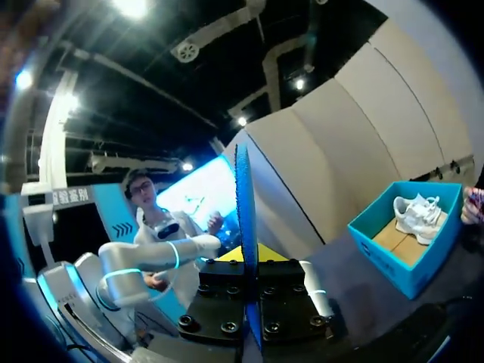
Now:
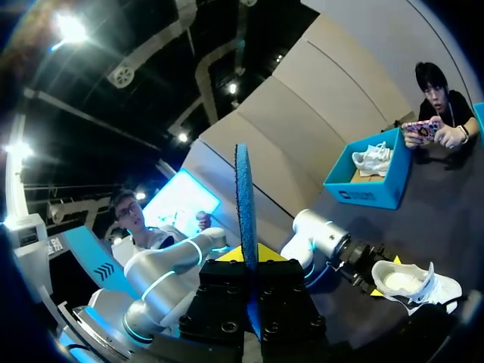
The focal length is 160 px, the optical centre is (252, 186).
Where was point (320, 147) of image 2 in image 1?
[371, 169]
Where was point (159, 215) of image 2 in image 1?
[186, 194]
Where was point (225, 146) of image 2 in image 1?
[268, 142]
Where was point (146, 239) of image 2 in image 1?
[154, 218]
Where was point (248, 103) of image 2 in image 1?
[304, 102]
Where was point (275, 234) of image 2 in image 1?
[297, 246]
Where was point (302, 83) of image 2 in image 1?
[366, 93]
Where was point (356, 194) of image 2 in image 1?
[377, 257]
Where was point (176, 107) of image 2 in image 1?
[238, 90]
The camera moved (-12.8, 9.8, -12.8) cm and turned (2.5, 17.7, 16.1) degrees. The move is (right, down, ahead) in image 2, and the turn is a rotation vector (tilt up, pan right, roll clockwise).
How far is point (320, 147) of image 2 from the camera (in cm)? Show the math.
In image 1: (371, 169)
Lens distortion: too large to triangulate
Depth by eye: about 213.7 cm
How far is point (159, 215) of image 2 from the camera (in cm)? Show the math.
In image 1: (186, 194)
Lens distortion: too large to triangulate
Depth by eye: about 155.3 cm
